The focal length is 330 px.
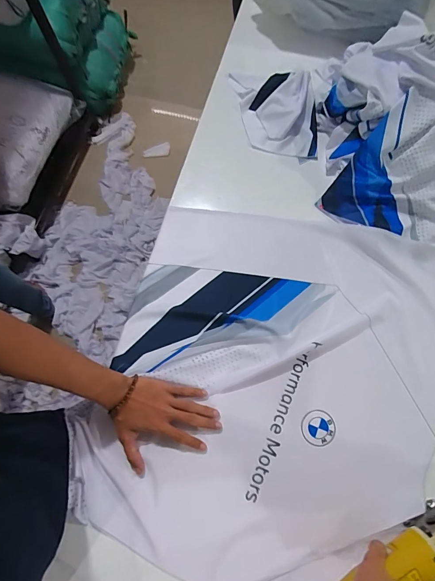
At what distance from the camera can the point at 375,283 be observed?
606mm

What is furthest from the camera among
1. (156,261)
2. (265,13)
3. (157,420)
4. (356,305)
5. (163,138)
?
(163,138)

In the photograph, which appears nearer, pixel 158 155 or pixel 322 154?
pixel 322 154

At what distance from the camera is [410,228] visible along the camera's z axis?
632 millimetres

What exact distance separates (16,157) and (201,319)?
1339 millimetres

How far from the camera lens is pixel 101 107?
181.7 centimetres

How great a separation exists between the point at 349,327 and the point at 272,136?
450 millimetres

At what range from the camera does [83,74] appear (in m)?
1.663

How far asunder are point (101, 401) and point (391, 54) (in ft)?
2.580

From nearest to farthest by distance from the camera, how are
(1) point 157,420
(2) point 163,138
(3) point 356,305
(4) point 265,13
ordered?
1. (1) point 157,420
2. (3) point 356,305
3. (4) point 265,13
4. (2) point 163,138

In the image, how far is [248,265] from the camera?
2.139ft

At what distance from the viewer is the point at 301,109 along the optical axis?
751 mm

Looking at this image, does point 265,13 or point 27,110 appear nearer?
point 265,13

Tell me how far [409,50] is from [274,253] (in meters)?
0.416

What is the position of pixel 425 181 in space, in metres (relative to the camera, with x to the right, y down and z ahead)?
(0.397, -0.204, 0.620)

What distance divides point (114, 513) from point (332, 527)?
34.4 centimetres

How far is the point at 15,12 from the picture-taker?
1517mm

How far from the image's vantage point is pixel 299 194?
70.1 cm

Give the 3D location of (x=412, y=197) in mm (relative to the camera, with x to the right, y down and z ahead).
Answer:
(377, -175, 627)

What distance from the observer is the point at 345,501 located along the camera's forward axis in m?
0.494

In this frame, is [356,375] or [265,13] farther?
[265,13]

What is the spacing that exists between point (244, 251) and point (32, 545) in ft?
1.743

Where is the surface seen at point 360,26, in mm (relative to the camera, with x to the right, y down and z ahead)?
(319, -575, 759)
